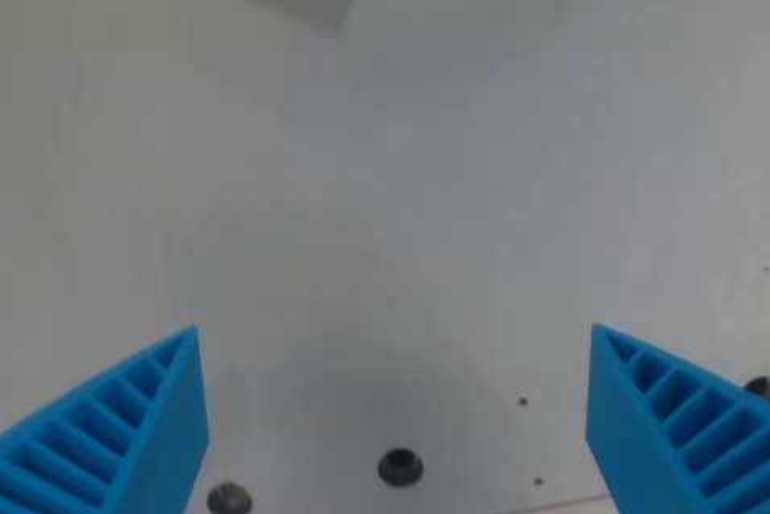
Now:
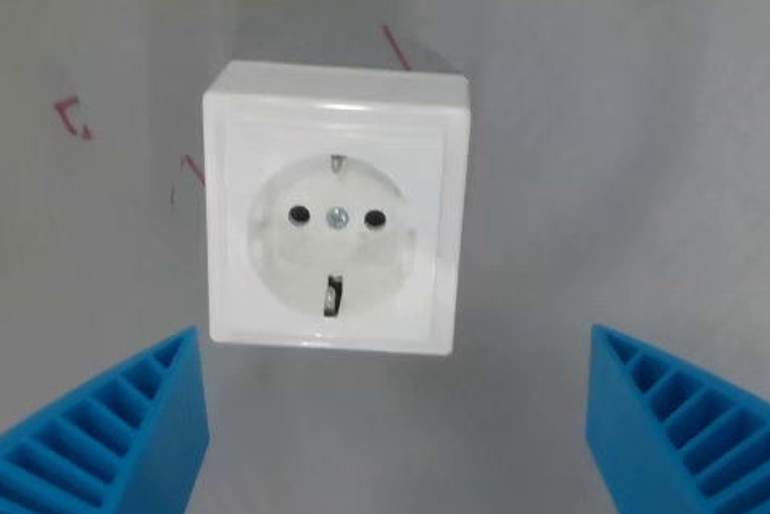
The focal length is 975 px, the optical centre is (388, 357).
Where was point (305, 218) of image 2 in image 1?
out of view
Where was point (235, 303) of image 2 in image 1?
out of view
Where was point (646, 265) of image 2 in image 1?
[535, 3]
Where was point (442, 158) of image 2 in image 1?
out of view
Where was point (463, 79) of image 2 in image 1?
out of view
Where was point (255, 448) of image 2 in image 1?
[134, 76]
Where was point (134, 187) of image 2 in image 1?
out of view
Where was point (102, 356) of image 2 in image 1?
out of view
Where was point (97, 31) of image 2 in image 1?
out of view
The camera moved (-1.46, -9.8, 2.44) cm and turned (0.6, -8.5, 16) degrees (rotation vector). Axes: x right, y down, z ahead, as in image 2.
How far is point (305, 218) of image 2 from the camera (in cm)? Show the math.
Same point in image 1: out of view, so can't triangulate
Estimated depth ≈ 24.8 cm
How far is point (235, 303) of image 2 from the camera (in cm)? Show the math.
Same point in image 1: out of view, so can't triangulate
Estimated depth ≈ 23.8 cm
